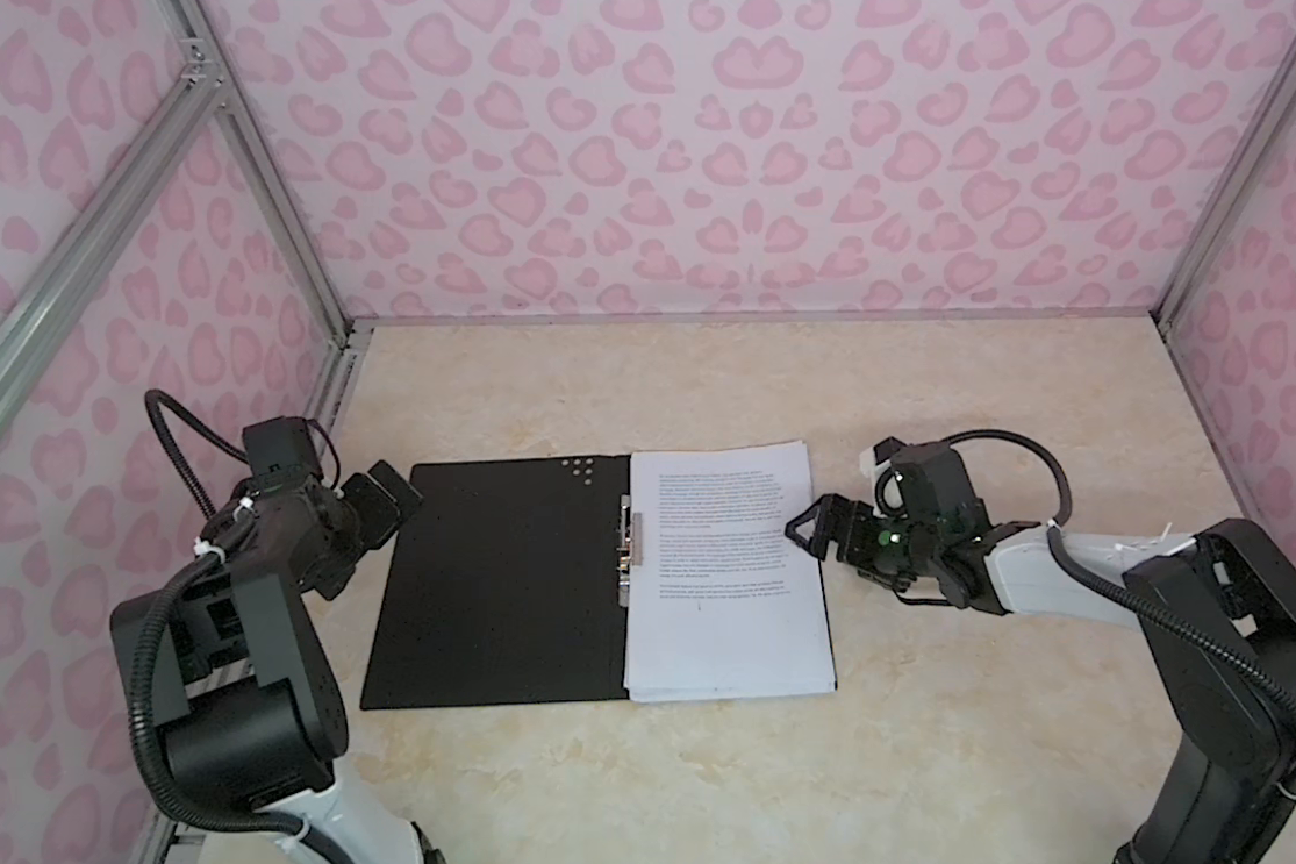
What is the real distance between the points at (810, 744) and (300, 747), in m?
0.525
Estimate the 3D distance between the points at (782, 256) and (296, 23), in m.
0.636
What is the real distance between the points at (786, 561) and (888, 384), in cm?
31.0
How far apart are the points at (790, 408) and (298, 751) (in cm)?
75.7
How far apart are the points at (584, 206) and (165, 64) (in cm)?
47.1
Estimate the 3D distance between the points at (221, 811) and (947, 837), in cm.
61.5
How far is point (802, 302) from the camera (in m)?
1.256
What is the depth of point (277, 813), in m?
0.509
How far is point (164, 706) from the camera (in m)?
0.473
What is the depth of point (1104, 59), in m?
0.981
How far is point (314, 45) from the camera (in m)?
0.959
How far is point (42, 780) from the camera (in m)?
0.733
